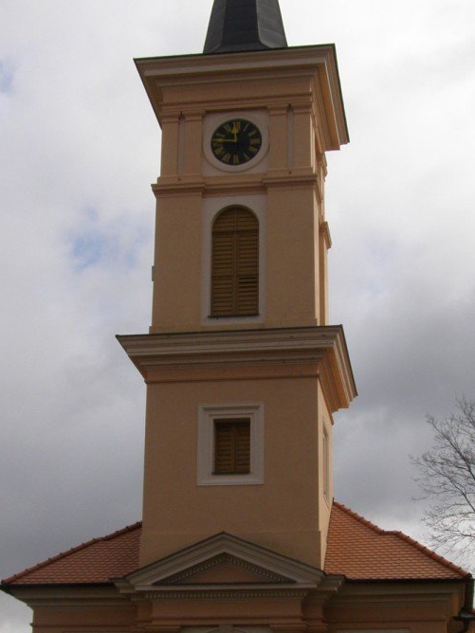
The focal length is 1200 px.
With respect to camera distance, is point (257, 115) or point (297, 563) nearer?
point (297, 563)

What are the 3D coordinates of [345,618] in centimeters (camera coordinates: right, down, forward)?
(223, 623, 2454)

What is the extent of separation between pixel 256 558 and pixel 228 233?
7.61 m

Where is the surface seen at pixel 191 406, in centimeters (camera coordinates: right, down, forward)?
(-101, 194, 2587)

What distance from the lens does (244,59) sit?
28166 mm

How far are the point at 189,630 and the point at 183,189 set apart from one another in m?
9.98

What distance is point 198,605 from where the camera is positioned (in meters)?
24.1

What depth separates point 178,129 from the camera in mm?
28441

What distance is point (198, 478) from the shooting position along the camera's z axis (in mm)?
25334

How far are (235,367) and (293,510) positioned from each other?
337 cm

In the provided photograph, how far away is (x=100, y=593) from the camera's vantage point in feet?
84.4

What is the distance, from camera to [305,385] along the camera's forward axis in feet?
84.1

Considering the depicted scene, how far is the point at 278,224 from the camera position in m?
27.1

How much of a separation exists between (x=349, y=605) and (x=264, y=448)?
12.1 feet

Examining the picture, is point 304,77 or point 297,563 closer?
point 297,563

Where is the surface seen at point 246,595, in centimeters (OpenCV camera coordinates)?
(19, 564, 2401)

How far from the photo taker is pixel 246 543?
24013mm

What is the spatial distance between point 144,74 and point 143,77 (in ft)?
0.28

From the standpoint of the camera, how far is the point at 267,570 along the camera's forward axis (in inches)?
940

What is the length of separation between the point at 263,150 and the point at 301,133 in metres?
0.98
